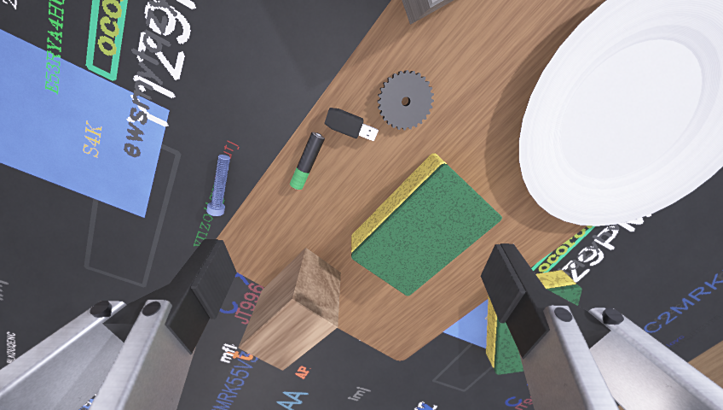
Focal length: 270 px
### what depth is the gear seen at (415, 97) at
From the lens, the gear seen at (415, 97) is about 182 millimeters away.

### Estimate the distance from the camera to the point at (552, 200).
The point at (552, 200) lies at roughly 213 millimeters from the camera.

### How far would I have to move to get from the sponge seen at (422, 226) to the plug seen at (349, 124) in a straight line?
The Euclidean distance from the sponge seen at (422, 226) to the plug seen at (349, 124) measures 89 millimeters.

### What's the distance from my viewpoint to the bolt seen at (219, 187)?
Seen from the camera, the bolt seen at (219, 187) lies at a depth of 205 millimeters.

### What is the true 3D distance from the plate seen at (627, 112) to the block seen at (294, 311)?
In the real scene, the plate seen at (627, 112) and the block seen at (294, 311) are separated by 278 millimeters, point to point.

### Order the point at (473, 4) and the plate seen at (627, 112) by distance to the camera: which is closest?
In this photo, of the point at (473, 4) and the plate seen at (627, 112), the one closer to the camera is the point at (473, 4).

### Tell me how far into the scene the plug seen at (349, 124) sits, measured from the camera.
In this image, the depth of the plug seen at (349, 124) is roughly 184 millimeters.

